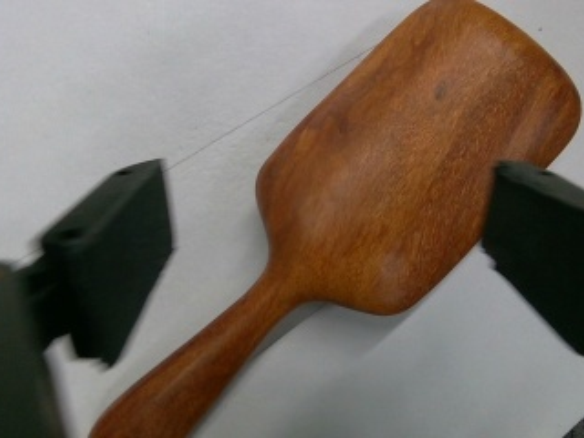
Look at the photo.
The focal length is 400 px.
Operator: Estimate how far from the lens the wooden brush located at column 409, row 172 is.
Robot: 14.6 cm.
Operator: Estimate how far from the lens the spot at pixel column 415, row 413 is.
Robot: 17.1 cm.
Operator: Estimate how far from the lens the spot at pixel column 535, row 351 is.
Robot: 17.9 cm.
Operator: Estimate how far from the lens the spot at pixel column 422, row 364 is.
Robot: 17.5 cm.
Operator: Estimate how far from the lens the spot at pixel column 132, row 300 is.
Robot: 8.5 cm.
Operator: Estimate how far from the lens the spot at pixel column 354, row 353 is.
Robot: 17.5 cm.
